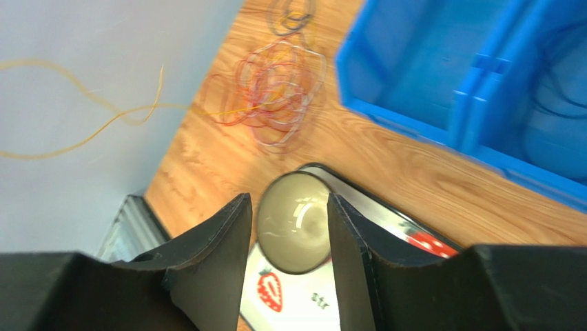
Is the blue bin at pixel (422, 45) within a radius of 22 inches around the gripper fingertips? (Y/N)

Y

